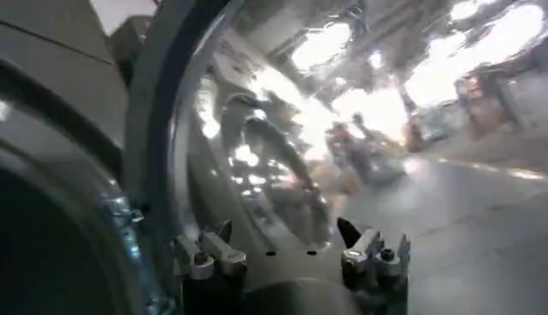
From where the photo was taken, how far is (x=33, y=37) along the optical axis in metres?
0.372

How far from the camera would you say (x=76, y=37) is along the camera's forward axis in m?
0.447

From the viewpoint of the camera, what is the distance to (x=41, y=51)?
0.370m

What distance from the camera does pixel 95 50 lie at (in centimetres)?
46.9

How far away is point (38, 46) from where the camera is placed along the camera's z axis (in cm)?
37.2
